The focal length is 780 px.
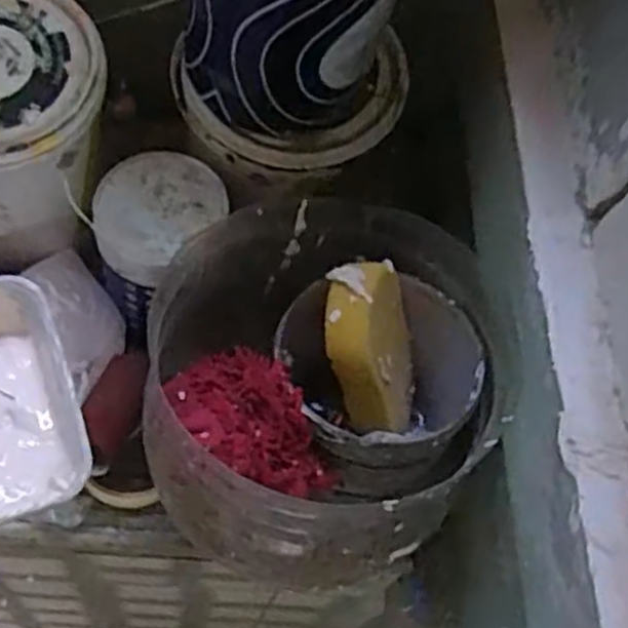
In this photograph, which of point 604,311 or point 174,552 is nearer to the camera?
point 604,311

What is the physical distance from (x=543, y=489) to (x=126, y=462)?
12.72 inches

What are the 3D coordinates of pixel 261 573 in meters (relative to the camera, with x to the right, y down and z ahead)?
(-0.037, 0.181, 0.529)

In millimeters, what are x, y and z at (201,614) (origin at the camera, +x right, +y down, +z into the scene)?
(-132, 355, 884)

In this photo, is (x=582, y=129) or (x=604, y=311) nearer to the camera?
(x=604, y=311)

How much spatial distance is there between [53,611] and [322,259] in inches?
22.37

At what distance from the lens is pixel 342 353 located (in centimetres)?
53.7

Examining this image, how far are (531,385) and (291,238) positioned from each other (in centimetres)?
20.2

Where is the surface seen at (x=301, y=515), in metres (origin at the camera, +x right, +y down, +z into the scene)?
(-0.008, 0.122, 0.464)

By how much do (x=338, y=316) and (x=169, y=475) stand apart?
0.158 metres

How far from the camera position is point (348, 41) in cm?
52.2

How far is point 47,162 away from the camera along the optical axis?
59.3 cm

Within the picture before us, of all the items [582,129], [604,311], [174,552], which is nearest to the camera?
[604,311]

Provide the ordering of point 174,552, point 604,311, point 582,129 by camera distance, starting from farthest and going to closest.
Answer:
point 174,552, point 582,129, point 604,311

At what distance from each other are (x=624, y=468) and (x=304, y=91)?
31.4 cm

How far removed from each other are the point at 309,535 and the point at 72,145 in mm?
357

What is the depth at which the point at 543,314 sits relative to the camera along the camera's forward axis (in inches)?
19.56

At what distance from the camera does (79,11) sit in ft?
2.049

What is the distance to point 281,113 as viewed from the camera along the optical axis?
1.909 feet

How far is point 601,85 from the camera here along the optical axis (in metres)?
0.525

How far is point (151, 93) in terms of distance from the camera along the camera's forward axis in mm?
791

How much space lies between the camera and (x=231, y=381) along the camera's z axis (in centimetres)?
54.9
